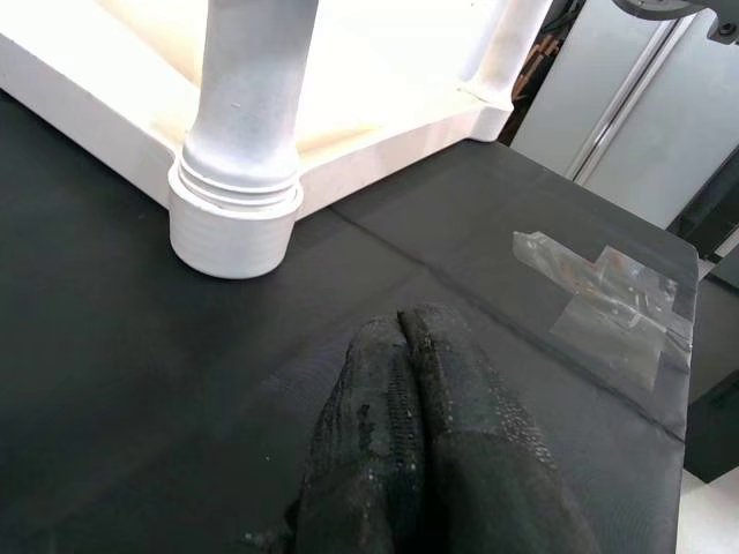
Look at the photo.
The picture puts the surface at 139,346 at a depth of seventeen centimetres.
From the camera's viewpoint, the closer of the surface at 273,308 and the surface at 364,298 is the surface at 273,308.
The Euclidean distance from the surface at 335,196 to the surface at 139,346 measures sixteen centimetres.
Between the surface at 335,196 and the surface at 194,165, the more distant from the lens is the surface at 335,196.
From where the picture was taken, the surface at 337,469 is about six centimetres away.
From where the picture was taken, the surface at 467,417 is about six centimetres away.
